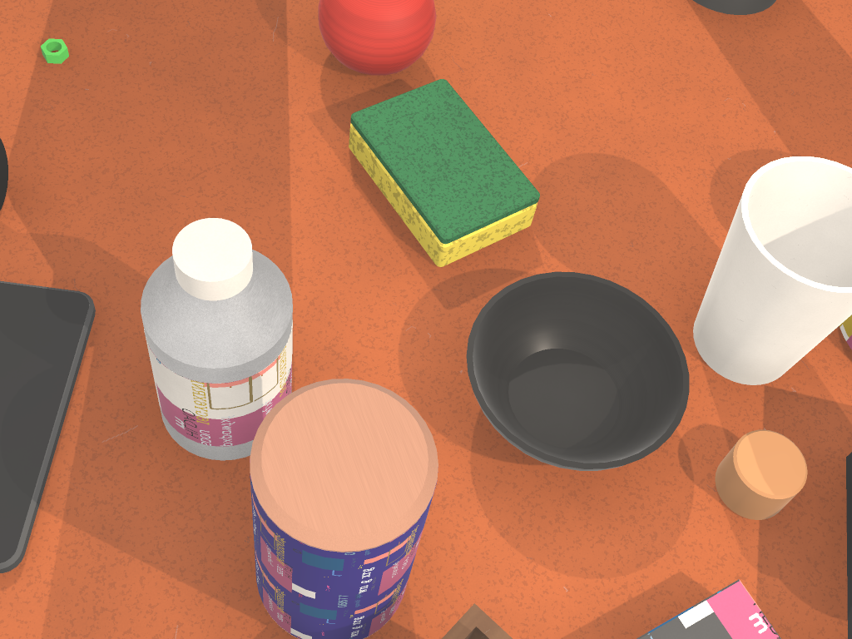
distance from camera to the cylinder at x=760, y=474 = 50.1 cm
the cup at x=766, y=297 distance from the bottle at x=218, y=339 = 24.2 cm
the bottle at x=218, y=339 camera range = 42.8 cm
